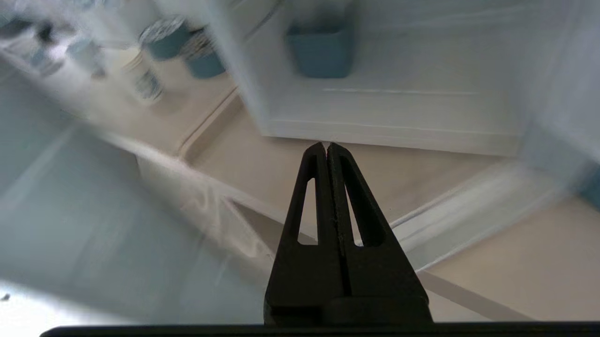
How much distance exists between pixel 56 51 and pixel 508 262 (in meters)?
1.315

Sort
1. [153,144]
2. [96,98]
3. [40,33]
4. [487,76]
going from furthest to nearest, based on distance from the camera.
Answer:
[40,33], [96,98], [153,144], [487,76]

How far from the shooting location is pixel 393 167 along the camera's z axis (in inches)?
15.82

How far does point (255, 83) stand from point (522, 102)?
311 mm

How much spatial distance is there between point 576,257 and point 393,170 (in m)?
0.199

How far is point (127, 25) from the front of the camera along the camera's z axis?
80.3 cm

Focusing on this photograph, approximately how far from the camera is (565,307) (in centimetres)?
27.2

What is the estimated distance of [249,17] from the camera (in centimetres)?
36.7

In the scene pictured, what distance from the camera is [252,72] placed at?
1.293ft

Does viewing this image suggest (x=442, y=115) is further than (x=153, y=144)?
No

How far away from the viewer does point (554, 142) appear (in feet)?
0.910

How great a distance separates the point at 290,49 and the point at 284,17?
4.4 centimetres

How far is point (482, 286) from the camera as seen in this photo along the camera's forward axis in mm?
298

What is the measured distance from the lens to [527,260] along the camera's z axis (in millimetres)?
301

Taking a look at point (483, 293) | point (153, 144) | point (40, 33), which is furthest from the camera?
point (40, 33)

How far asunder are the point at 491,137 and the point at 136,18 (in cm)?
88.5

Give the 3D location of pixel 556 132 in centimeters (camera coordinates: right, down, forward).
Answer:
(22.6, -3.0, 26.8)

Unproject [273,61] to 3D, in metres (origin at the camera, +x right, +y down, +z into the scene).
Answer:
(-0.039, -0.146, 0.425)

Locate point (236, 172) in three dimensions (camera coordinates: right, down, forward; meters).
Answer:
(-0.100, 0.010, 0.472)

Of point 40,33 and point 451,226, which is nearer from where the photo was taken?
point 451,226

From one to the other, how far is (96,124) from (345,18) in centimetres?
57.4

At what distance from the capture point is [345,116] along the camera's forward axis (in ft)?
1.343

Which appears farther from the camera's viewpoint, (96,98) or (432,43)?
(96,98)
